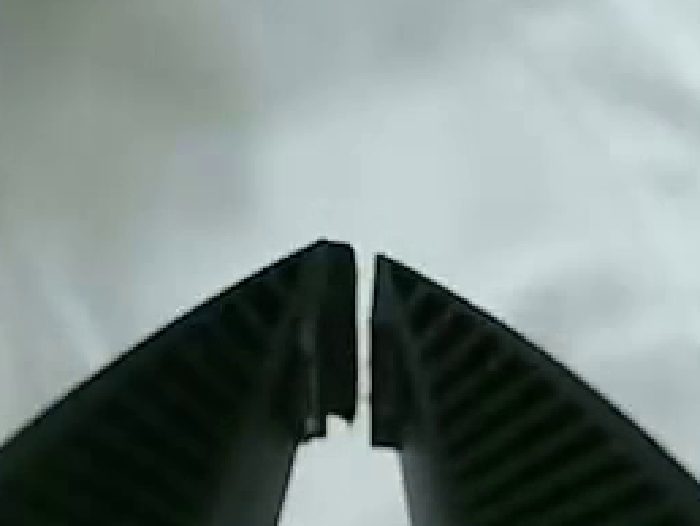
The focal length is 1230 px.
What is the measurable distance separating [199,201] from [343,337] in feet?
0.15

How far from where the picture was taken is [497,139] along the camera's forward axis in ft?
0.54

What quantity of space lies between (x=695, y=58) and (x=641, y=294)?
0.04m

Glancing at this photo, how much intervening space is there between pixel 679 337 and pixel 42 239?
90 mm

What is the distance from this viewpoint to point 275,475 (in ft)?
0.39

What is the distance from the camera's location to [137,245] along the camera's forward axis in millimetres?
170

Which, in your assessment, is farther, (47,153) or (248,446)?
(47,153)

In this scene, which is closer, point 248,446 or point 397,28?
point 248,446

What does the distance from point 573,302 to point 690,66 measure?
3.7 centimetres

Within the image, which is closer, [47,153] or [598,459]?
[598,459]

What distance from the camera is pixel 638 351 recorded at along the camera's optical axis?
17.8 cm

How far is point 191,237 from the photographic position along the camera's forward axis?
17.0cm

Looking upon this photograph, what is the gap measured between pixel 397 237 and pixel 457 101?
21mm

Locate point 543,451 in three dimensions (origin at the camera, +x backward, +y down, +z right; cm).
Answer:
(-10.3, 1.5, 1.6)

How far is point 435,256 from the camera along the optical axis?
0.17 metres

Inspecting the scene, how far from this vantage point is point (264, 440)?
112 millimetres

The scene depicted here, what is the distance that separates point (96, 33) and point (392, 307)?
59 millimetres

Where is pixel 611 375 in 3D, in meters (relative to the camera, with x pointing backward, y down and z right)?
(-0.180, 0.016, 0.038)

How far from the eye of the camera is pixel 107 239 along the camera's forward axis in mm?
170

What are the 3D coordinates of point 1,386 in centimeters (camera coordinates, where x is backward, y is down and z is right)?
(-18.0, 1.7, -4.9)

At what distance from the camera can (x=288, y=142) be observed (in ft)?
0.54
